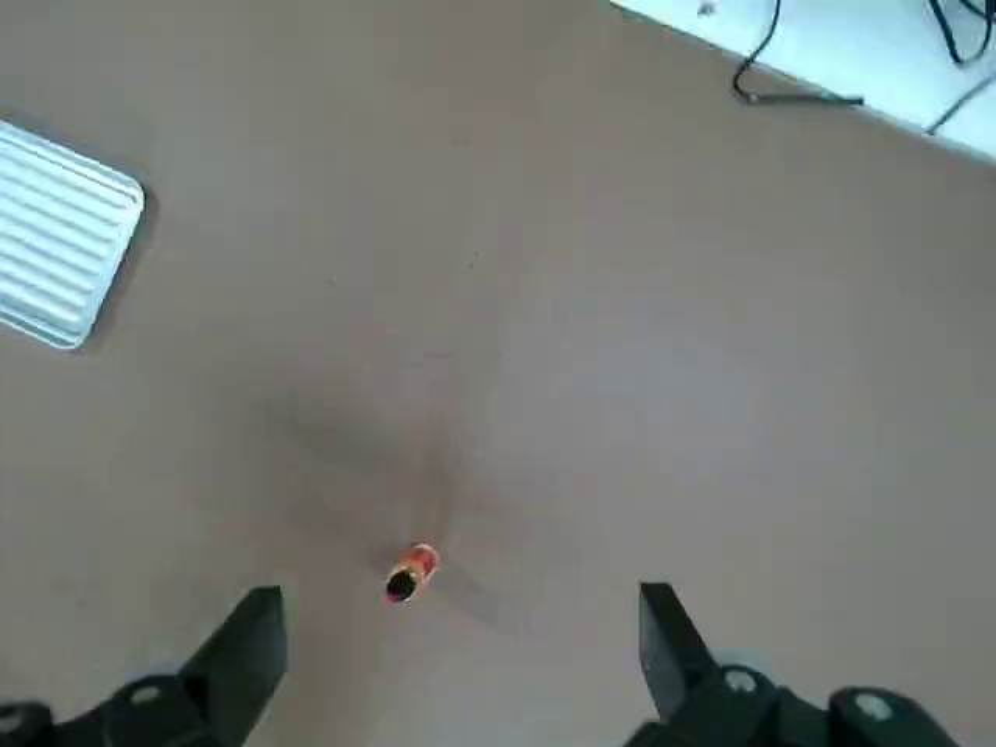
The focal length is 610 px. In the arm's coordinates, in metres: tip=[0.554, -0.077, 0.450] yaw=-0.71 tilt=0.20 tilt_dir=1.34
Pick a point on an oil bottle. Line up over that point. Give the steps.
Oil bottle: at (408, 573)
Going straight down, the gripper lands at: (535, 457)
Gap right in the picture ≈ -0.106 m
Gap up in the picture ≈ -0.094 m
Picture right, in the arm's axes = (cos(yaw), sin(yaw)) = (cos(-0.71), sin(-0.71)) = (0.758, -0.652)
Picture up, in the arm's axes = (-sin(yaw), cos(yaw)) = (0.652, 0.758)
Move = gap right * picture right + gap up * picture up = -0.106 * (0.758, -0.652) + (-0.094) * (0.652, 0.758) = (-0.142, -0.002) m
Target = tip + move = (0.554, -0.077) + (-0.142, -0.002) = (0.412, -0.079) m
Length of the move = sqrt((-0.142)^2 + (-0.002)^2) = 0.142 m
Lined up before moving (within 0.02 m)? 0.142 >= 0.02, so no
